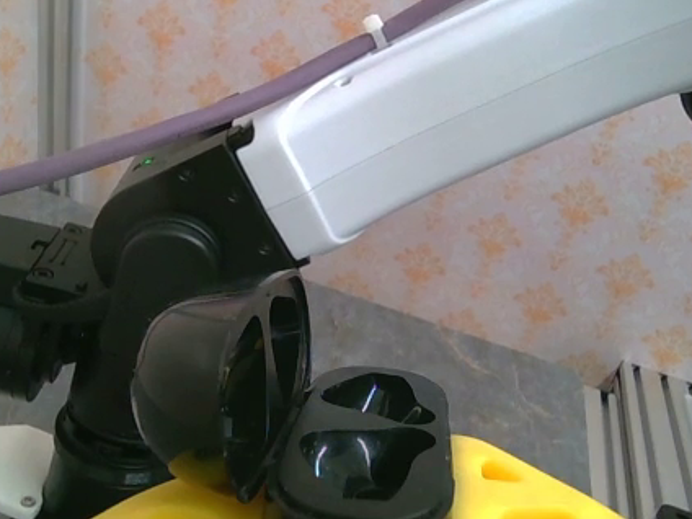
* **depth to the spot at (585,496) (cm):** 8
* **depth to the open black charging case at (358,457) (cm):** 8
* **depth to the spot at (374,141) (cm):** 22
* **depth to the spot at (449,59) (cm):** 21
